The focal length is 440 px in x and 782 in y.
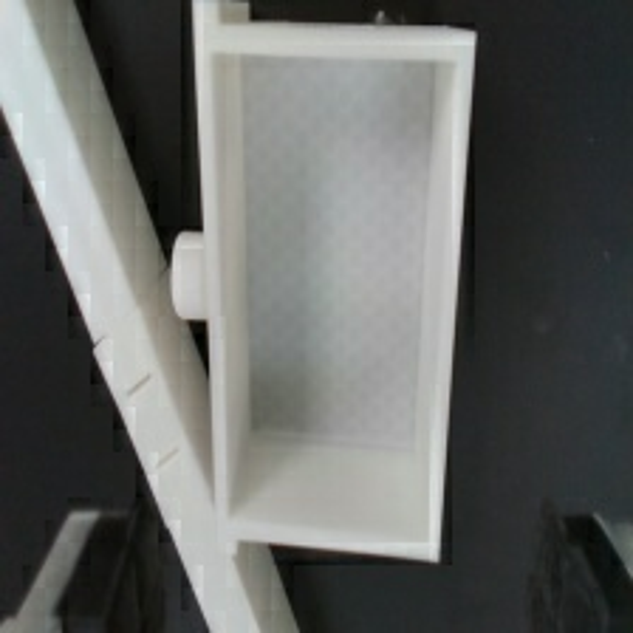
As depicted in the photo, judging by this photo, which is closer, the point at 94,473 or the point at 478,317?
the point at 478,317

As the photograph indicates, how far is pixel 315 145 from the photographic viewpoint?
178mm

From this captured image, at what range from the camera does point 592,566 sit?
0.072 m

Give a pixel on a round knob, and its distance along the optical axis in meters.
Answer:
[187, 275], 0.164 meters

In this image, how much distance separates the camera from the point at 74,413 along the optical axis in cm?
21.1

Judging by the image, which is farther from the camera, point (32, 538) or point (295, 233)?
point (32, 538)

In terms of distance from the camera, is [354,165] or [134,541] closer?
[134,541]

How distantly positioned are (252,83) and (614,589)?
0.147m

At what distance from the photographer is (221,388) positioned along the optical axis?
0.521ft

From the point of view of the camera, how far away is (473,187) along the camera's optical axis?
18.0 cm

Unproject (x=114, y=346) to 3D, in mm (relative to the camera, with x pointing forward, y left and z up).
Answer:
(170, 78, -7)

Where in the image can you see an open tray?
(340, 284)

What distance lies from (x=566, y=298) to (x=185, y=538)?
168mm

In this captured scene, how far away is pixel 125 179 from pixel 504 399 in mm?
168

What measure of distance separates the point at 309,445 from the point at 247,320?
0.041 m

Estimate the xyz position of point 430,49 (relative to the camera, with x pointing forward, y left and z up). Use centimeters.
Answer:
(12.9, -3.2, 4.3)

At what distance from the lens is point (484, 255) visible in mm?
185

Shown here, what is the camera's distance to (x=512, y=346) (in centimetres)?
19.2

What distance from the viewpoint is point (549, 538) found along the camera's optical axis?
0.268 feet
